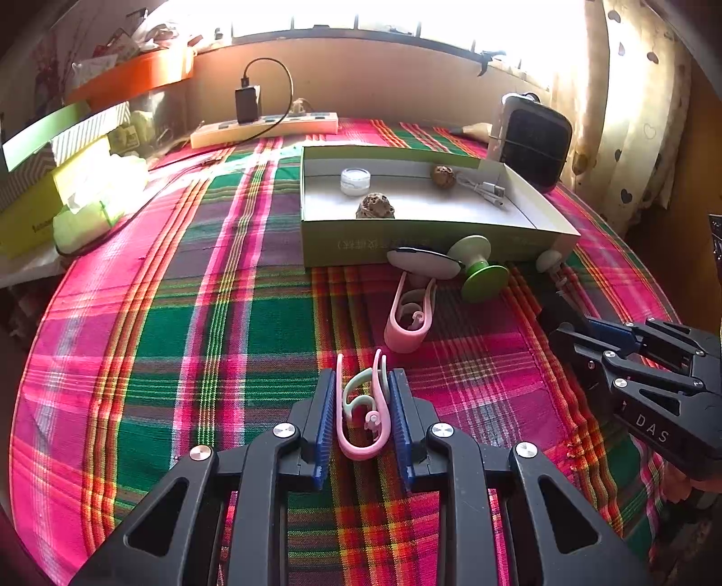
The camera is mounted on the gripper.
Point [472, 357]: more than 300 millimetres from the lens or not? No.
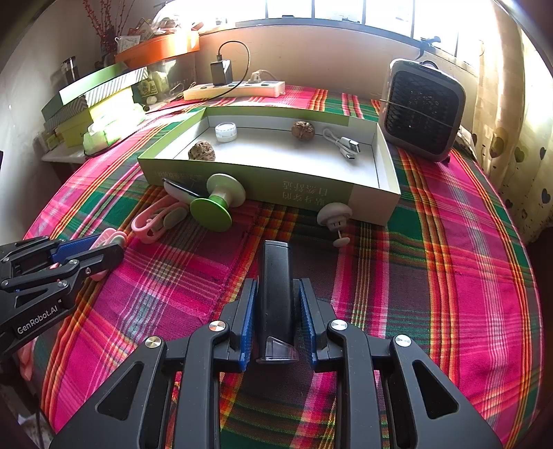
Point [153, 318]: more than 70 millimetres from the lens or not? Yes.
